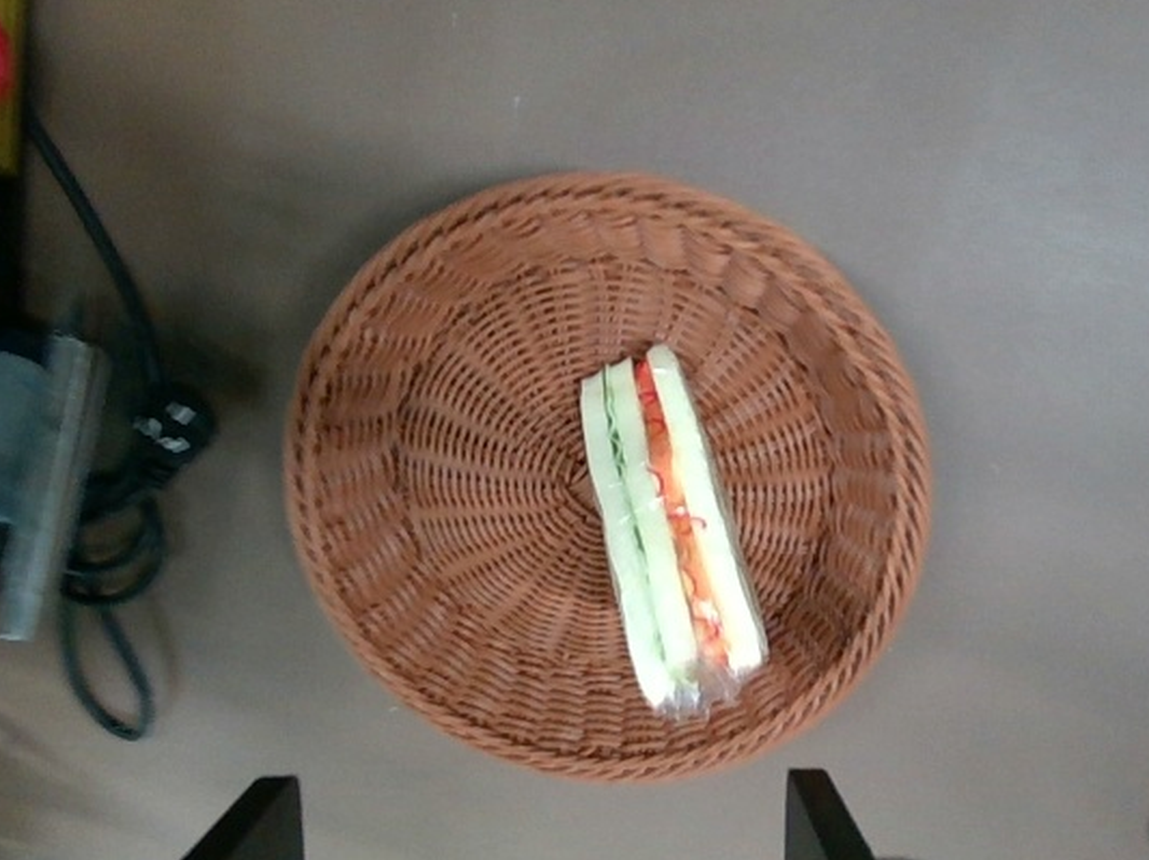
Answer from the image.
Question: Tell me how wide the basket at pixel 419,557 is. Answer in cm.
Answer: 28.4

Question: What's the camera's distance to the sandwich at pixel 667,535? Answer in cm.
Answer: 32.8

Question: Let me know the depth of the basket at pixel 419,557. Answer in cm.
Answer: 43.0

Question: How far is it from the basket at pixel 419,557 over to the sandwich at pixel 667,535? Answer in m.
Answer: 0.164

